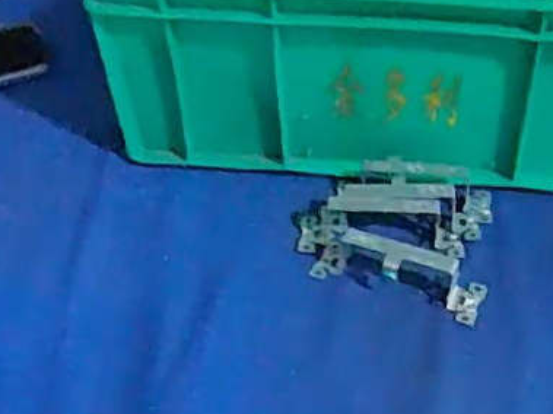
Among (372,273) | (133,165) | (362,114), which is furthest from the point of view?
(133,165)

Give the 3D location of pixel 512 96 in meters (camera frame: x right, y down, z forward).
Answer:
(0.151, -0.070, 0.502)

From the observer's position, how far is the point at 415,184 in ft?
1.68

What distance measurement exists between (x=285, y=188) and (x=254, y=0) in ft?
0.45

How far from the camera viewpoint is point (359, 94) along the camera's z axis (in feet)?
1.71

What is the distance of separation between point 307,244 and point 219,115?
0.350ft

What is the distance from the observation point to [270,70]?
51.8 centimetres

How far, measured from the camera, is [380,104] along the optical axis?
0.53 m

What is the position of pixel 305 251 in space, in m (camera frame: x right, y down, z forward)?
(0.021, 0.029, 0.519)

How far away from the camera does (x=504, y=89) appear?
0.50m

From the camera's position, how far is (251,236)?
1.802 feet

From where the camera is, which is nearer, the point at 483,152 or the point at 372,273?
the point at 372,273

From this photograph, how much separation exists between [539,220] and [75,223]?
0.32 meters

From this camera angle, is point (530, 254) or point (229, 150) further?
point (229, 150)

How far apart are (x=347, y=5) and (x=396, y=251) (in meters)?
0.14

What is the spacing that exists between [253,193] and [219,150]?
0.04 metres

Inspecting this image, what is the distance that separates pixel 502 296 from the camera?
477 mm

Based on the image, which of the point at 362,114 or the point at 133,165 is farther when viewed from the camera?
the point at 133,165

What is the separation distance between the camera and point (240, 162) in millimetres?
571

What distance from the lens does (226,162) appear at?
1.883 feet

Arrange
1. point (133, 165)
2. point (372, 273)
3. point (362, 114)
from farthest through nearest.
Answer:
point (133, 165), point (362, 114), point (372, 273)

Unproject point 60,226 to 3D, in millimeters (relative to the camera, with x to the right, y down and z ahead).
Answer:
(-150, 14, 596)

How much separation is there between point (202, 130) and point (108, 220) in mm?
95
